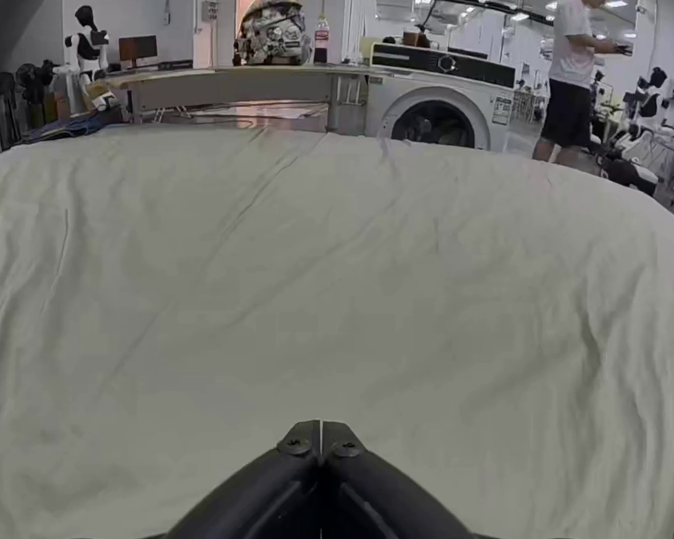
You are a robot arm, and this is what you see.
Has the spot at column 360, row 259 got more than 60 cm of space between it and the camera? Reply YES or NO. NO
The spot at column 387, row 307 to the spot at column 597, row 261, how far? 32.4 cm
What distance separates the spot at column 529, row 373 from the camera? 24.2 cm
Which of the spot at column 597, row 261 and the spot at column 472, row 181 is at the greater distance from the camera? The spot at column 472, row 181
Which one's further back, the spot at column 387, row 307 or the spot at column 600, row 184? The spot at column 600, row 184
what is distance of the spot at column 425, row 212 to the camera 46.0 cm
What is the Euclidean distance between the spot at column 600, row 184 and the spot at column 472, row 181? 50.6 cm
